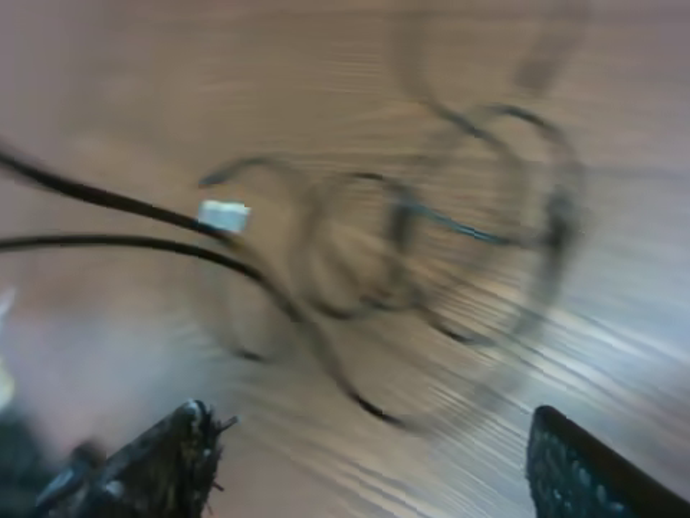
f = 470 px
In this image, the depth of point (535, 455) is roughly 0.09 m.
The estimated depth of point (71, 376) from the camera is 0.67 m.
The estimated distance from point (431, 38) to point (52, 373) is 0.69 m.
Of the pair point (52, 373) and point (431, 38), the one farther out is point (52, 373).
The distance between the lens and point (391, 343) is 0.37 m.
